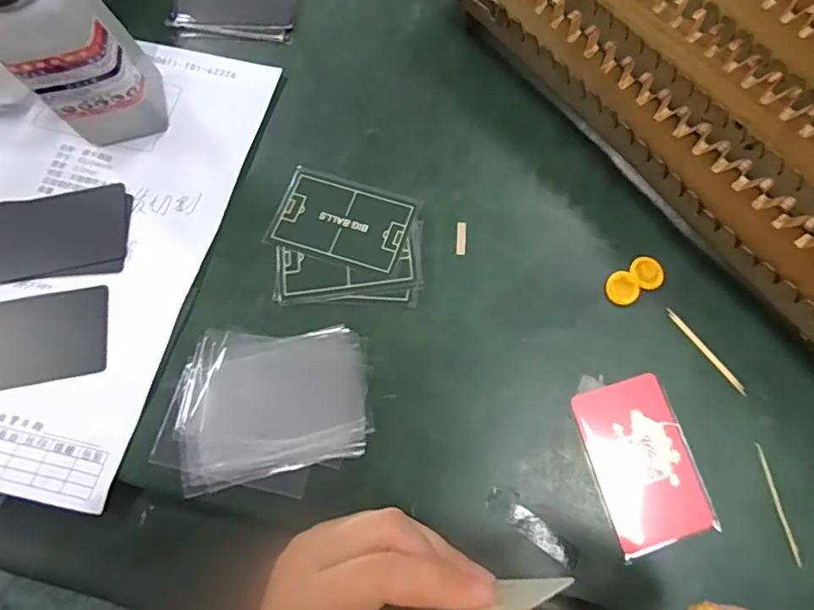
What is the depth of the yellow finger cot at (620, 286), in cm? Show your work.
Opposite edges: (604, 288), (640, 288)
True span ≈ 2.3 cm
Span in pixels = 640 − 604 = 36 px
Focal length ≈ 520 px
Depth = focal length × true span / span in pixels = 520 × 2.3 / 36 = 33.2 cm
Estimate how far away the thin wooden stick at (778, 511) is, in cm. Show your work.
Opposite edges: (755, 442), (800, 568)
True span ≈ 7.4 cm
Span in pixels = √((800 − 755)² + (568 − 442)²) = 134 px
Depth = focal length × true span / span in pixels = 520 × 7.4 / 134 = 28.7 cm
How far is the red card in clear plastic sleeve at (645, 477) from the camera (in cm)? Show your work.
Opposite edges: (610, 384), (670, 545)
True span ≈ 9.7 cm
Span in pixels = √((670 − 610)² + (545 − 384)²) = 172 px
Depth = focal length × true span / span in pixels = 520 × 9.7 / 172 = 29.3 cm
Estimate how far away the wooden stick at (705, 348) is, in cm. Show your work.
Opposite edges: (665, 309), (746, 394)
True span ≈ 7.1 cm
Span in pixels = √((746 − 665)² + (394 − 309)²) = 117 px
Depth = focal length × true span / span in pixels = 520 × 7.1 / 117 = 31.6 cm
